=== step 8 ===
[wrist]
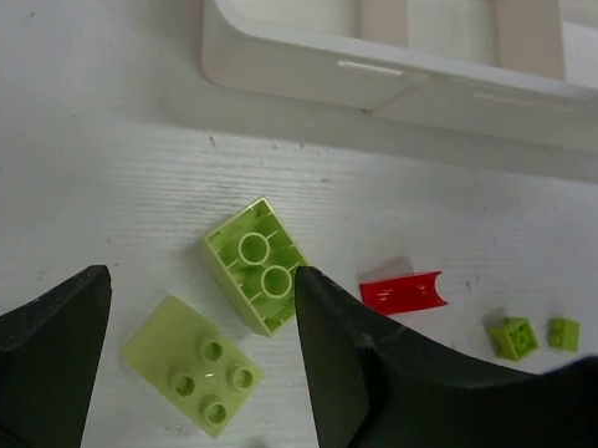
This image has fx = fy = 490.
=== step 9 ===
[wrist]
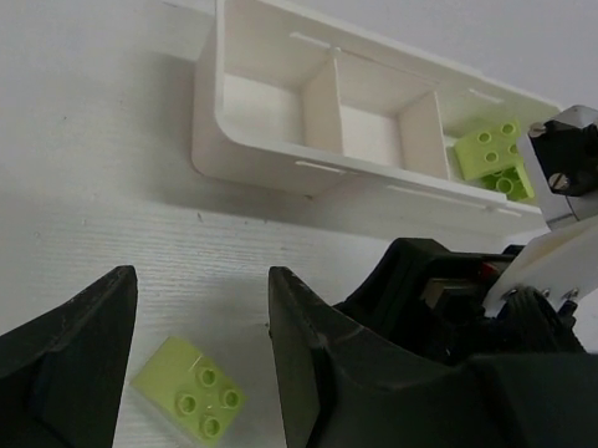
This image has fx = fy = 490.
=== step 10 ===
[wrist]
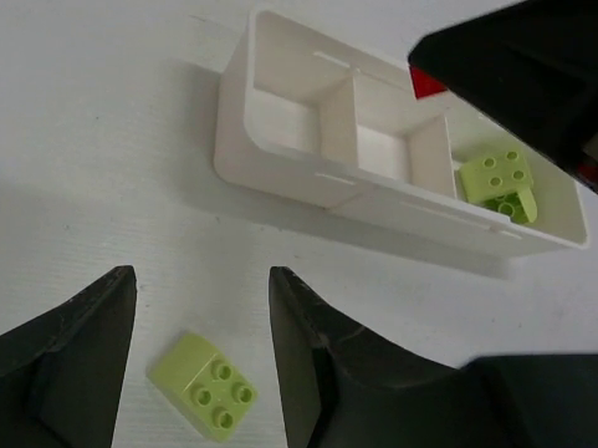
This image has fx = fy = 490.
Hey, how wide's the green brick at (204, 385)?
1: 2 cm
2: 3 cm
2
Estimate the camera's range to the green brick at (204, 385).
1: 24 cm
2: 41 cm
1
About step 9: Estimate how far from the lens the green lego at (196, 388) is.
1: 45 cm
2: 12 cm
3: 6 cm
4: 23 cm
4
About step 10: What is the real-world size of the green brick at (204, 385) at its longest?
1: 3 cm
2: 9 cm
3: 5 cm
3
